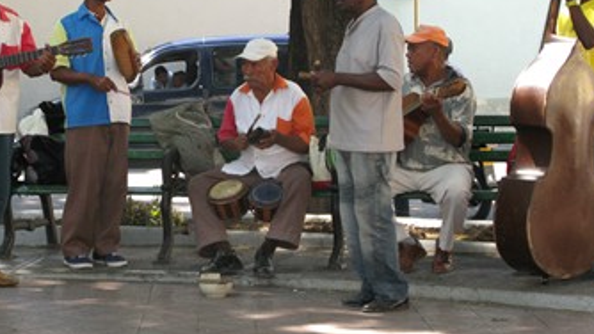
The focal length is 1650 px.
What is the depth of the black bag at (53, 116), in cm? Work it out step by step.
Endpoints: (50, 100), (50, 135)
Physical size: about 24.6 cm
Size in the image = 135 - 100 = 35 px
Depth = focal length * physical size / size in the image = 1650 * 24.6 / 35 = 1159.7 cm
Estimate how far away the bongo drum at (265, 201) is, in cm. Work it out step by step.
Endpoints: (265, 180), (265, 222)
Physical size: about 25.4 cm
Size in the image = 222 - 180 = 42 px
Depth = focal length * physical size / size in the image = 1650 * 25.4 / 42 = 997.9 cm
